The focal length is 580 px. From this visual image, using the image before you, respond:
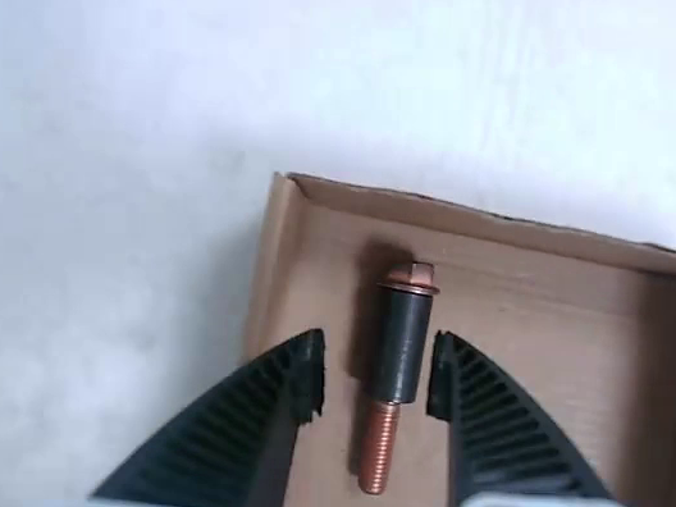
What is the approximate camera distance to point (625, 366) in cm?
19.1

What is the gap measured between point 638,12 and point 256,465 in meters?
0.190

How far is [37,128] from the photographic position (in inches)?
7.59

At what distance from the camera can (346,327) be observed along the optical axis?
19.1 centimetres

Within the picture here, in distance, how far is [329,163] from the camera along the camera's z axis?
0.192 metres

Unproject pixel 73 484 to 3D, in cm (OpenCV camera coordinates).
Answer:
(-8.6, 7.6, 19.4)

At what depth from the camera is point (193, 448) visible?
0.308ft

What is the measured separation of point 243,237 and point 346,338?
4.8 cm

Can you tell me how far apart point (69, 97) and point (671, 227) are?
0.204m

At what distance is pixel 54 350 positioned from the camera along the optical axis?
0.194 metres

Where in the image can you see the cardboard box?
(293, 268)

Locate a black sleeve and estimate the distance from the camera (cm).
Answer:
(402, 332), 17.6 cm

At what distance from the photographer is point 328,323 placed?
7.51 inches

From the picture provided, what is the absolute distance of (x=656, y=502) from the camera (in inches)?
7.56

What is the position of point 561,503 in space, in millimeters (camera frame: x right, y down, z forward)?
(30, 34, 78)

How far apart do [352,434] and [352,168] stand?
0.088m
